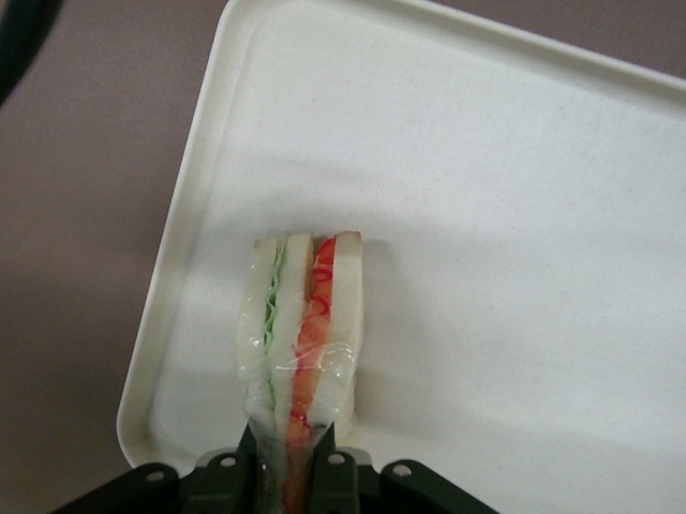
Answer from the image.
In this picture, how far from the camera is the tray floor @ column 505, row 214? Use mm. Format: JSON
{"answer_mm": 181}
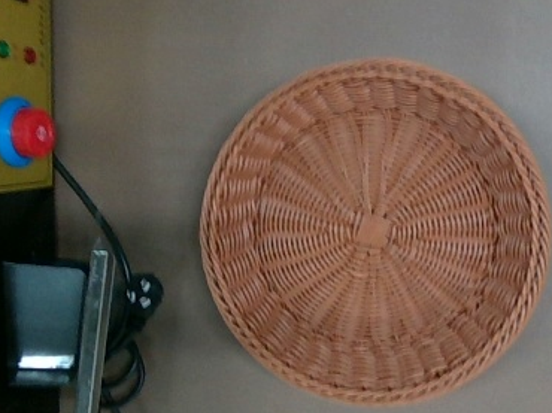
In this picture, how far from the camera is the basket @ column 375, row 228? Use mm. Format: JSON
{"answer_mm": 503}
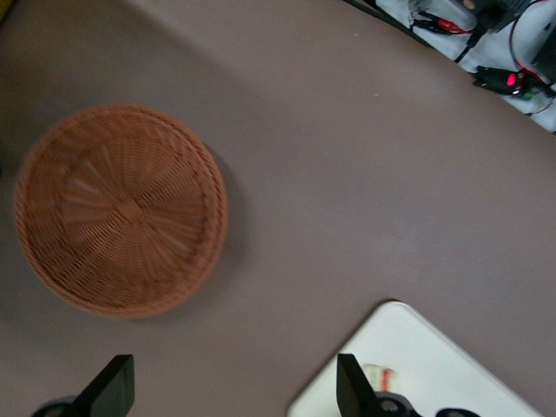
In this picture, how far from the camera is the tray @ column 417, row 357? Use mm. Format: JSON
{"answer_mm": 533}
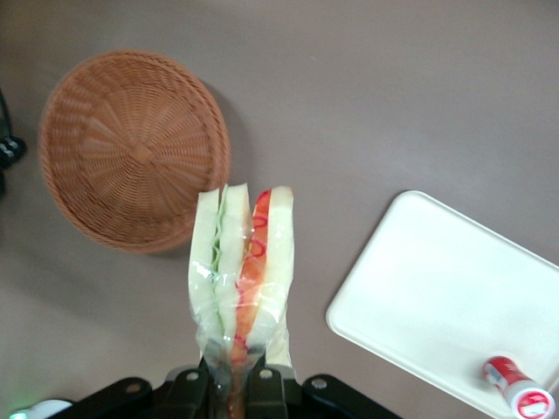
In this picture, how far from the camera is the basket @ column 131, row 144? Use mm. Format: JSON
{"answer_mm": 523}
